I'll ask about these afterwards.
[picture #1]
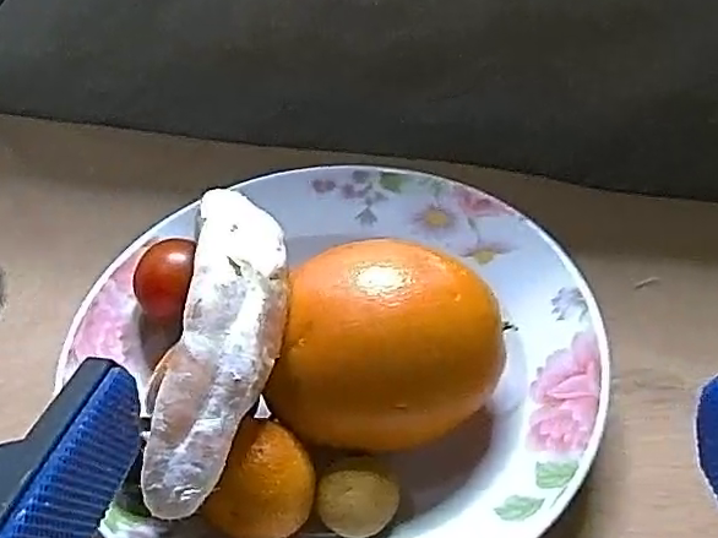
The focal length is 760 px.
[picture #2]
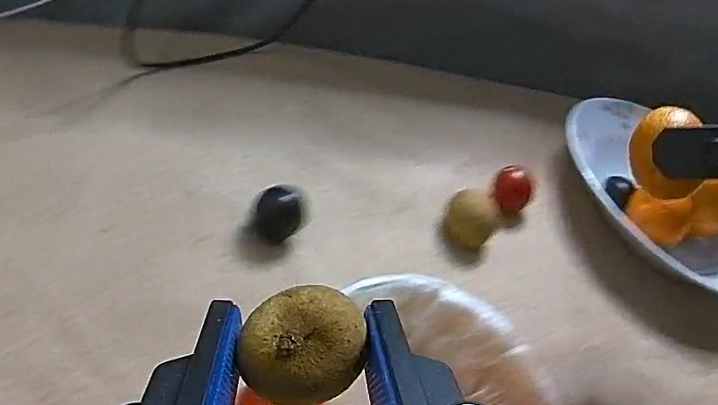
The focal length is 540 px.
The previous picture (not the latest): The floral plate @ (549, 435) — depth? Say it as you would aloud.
Twenty-one centimetres
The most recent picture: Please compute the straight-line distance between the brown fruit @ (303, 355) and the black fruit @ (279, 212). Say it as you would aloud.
Twelve centimetres
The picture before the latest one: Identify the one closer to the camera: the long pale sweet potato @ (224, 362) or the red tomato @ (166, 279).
The long pale sweet potato
